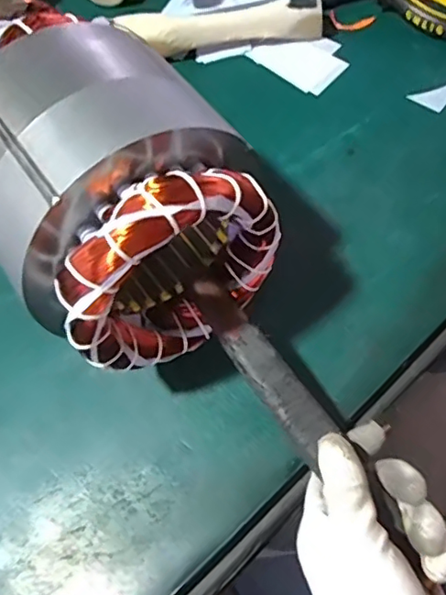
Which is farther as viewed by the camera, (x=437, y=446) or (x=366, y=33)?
(x=437, y=446)

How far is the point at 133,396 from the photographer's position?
0.381 m

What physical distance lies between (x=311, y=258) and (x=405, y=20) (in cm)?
25.6

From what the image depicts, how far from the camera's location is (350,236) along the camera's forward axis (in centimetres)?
40.8

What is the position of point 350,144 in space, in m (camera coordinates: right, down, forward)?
(0.105, -0.124, 0.449)

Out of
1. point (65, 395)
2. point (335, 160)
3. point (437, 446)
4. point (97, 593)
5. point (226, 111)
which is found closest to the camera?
point (97, 593)

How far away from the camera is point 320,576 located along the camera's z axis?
0.272m

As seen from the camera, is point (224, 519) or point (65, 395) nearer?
point (224, 519)

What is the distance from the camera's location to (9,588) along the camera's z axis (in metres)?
0.330

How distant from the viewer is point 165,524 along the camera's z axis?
336 millimetres

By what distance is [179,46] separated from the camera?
0.506 m

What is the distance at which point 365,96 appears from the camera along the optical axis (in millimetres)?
467

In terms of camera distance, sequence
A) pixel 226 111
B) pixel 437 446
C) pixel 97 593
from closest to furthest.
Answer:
pixel 97 593 < pixel 226 111 < pixel 437 446

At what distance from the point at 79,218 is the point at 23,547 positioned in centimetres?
20.8

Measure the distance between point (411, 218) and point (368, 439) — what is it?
7.19 inches

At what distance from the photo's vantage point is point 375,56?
489mm

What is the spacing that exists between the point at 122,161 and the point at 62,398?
18.5cm

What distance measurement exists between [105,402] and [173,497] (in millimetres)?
82

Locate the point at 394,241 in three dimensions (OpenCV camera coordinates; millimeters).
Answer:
(129, -41, 402)

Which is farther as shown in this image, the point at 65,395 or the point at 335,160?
the point at 335,160

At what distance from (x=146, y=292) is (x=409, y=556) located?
223mm

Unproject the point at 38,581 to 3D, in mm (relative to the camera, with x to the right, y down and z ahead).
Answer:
(-110, 172, 331)

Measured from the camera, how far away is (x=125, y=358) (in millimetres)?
331
